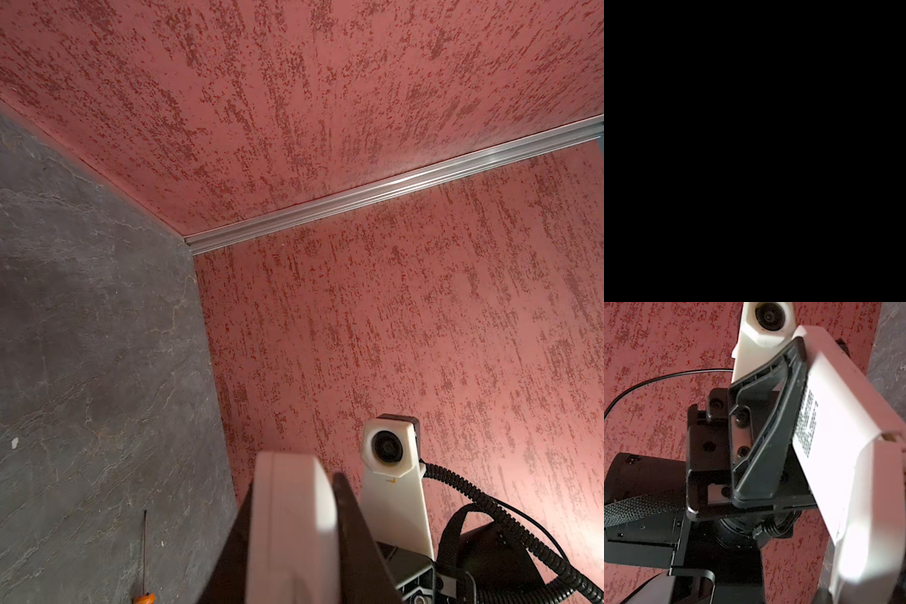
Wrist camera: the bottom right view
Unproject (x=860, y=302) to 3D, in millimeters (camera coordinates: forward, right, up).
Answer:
(724, 230, 313)

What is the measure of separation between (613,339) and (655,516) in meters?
0.504

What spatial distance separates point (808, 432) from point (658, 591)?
236 mm

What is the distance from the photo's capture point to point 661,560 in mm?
299

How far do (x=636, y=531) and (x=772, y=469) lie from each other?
0.448 feet

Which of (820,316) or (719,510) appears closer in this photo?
(719,510)

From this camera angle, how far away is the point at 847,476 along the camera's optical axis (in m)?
0.119

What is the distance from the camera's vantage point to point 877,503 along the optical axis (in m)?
0.083

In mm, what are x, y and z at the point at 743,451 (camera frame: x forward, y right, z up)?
(199, -4, 1)

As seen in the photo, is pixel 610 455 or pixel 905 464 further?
pixel 610 455

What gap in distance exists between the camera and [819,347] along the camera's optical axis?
0.497ft

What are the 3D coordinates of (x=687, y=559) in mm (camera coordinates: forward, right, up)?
(299, -45, -72)

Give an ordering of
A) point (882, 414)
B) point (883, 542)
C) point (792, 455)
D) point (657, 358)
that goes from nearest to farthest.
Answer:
point (883, 542) → point (882, 414) → point (792, 455) → point (657, 358)

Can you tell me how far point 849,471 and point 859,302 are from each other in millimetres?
713

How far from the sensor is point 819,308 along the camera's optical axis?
2.355 feet

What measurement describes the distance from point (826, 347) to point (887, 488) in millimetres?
83

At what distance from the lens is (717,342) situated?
706 millimetres

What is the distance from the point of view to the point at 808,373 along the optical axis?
15.3 cm

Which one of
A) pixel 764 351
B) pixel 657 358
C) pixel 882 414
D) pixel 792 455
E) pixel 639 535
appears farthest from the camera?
pixel 657 358

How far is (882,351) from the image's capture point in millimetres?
622

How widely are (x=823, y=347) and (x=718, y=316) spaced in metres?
0.595

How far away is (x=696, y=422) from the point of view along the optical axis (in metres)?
0.224
